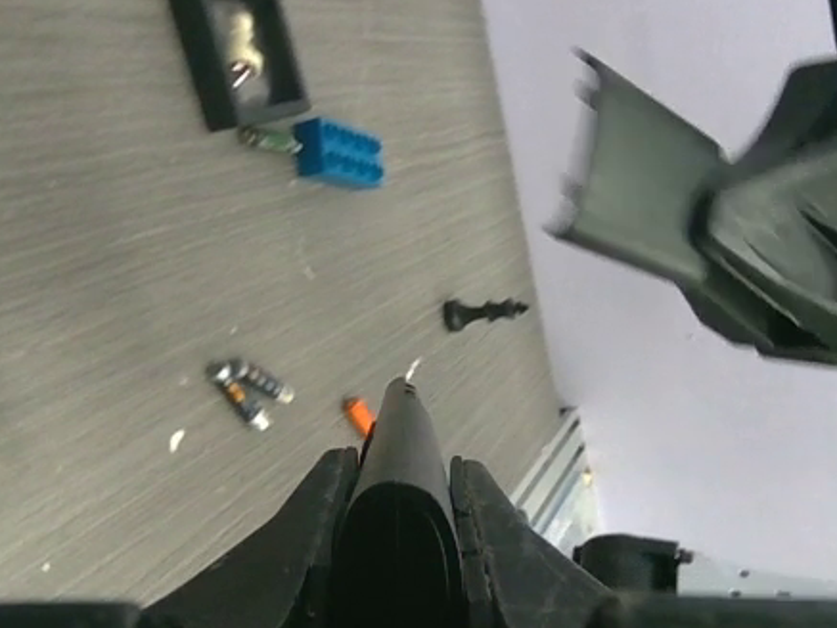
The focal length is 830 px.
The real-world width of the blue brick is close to 3.6 centimetres.
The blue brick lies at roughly 47.4 centimetres from the camera.
